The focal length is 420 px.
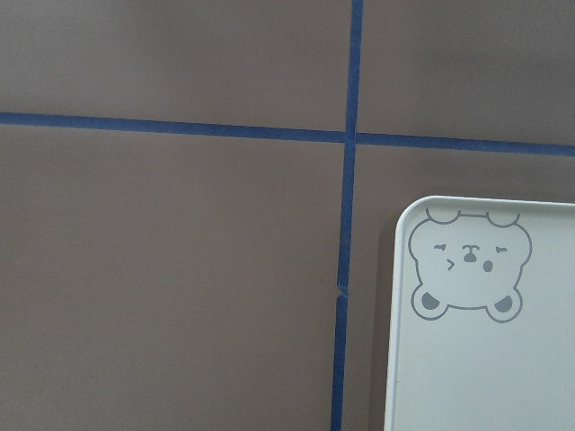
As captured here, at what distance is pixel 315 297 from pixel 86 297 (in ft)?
0.65

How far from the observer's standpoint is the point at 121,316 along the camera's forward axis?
0.36 metres

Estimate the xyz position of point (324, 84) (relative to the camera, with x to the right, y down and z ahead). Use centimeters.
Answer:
(3.2, -11.7, 36.8)

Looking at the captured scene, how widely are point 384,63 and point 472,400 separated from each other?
312 mm

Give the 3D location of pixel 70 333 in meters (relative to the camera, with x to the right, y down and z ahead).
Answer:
(-0.188, 0.100, 0.360)

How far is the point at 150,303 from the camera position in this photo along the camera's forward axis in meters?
0.36

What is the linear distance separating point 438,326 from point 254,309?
16.5 centimetres

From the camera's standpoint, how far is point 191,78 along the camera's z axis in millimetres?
362

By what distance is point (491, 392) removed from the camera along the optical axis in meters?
0.38

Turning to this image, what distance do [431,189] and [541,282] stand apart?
0.13 m

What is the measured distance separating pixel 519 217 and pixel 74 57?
416 millimetres

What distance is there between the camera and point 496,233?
375 millimetres

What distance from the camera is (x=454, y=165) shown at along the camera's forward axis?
374mm

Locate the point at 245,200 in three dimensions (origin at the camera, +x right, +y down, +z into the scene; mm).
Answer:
(-37, -15, 366)

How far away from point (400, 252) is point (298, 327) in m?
0.11

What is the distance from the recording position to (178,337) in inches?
14.35

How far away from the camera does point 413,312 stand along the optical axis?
14.64 inches

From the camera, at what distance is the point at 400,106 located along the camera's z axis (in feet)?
1.22
